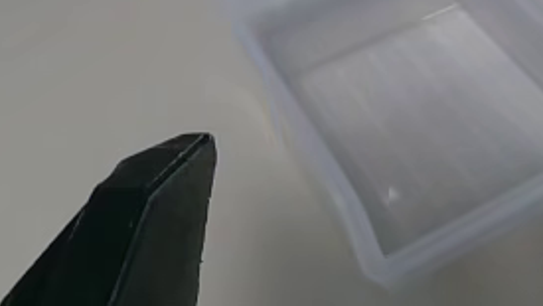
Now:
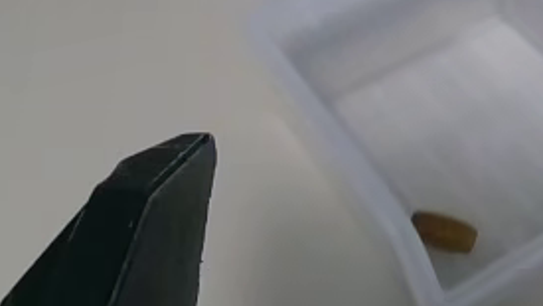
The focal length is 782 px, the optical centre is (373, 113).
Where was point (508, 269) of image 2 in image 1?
[445, 238]
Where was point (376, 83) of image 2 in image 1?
[337, 62]
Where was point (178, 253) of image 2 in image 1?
on the gripper
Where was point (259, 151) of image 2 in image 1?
[226, 120]
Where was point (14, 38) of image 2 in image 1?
out of view
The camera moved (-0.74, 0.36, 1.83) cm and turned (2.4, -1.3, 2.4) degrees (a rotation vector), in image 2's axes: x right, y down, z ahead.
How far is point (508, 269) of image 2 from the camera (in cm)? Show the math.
In image 1: (445, 238)
Lens distortion: small
With the camera's turn undone = (445, 238) rotated by (-2.4, 1.3, -2.4) degrees = (469, 269)
Parallax in x = 469 - 508 = -39 px
Pixels from centre = 469 - 373 = 96 px
Depth = (focal length × move right - pixels from centre × move ahead) / parallax = (782 × (-0.74) - 96 × 1.83) / (-39) = (-578.68 - 175.68) / (-39) = -754.36 / (-39) = 19.3 cm
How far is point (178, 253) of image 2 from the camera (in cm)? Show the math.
In image 1: it moves with the camera, so can't triangulate
Depth by eye ≈ 10.8 cm
